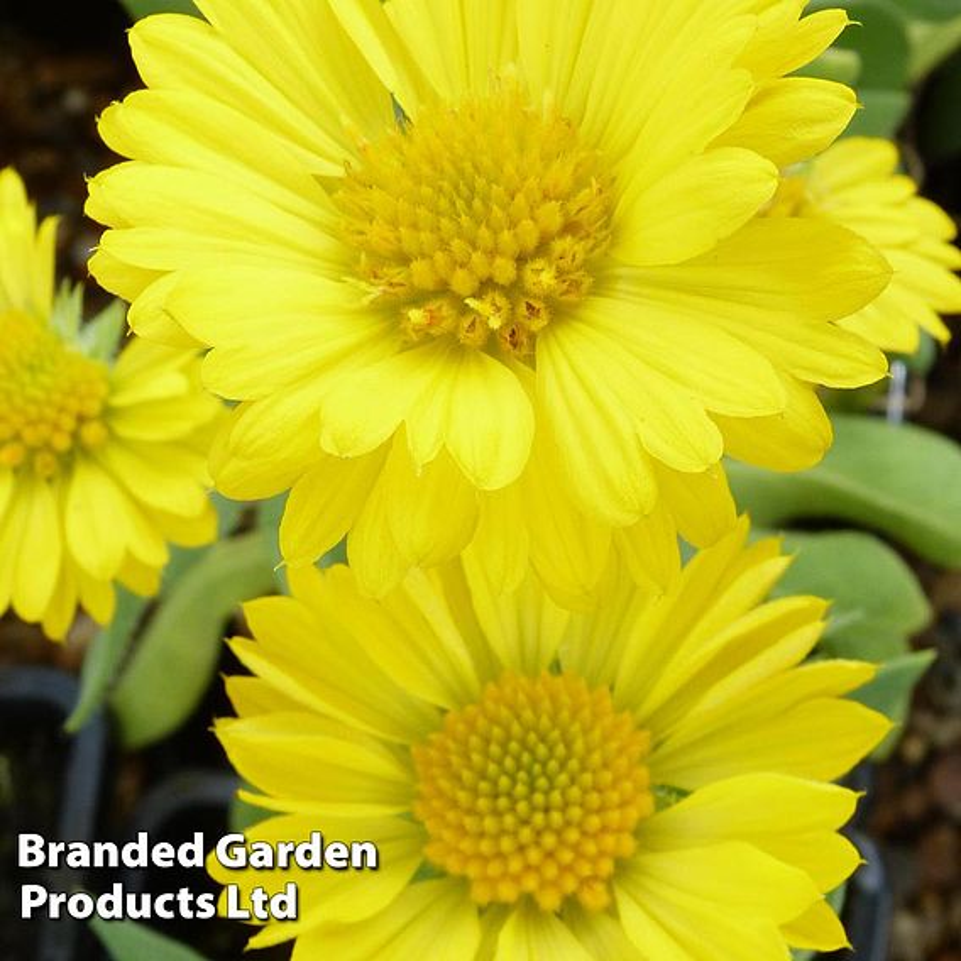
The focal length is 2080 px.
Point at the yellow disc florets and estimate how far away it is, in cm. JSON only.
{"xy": [479, 220], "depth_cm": 20.6}
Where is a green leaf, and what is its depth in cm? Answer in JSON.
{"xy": [188, 638], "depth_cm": 29.2}
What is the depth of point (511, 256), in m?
0.20
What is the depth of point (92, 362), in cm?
25.2
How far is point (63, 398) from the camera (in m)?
0.25
